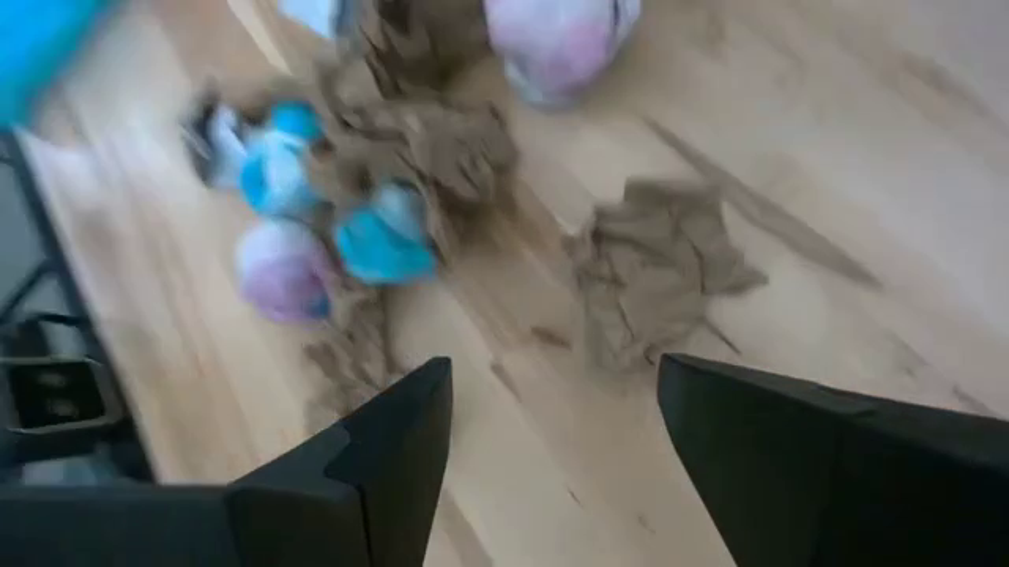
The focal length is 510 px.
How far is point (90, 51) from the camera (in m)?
0.338
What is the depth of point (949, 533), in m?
0.048
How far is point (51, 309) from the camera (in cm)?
31.6
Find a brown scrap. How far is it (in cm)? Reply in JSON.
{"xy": [655, 276], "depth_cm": 18.1}
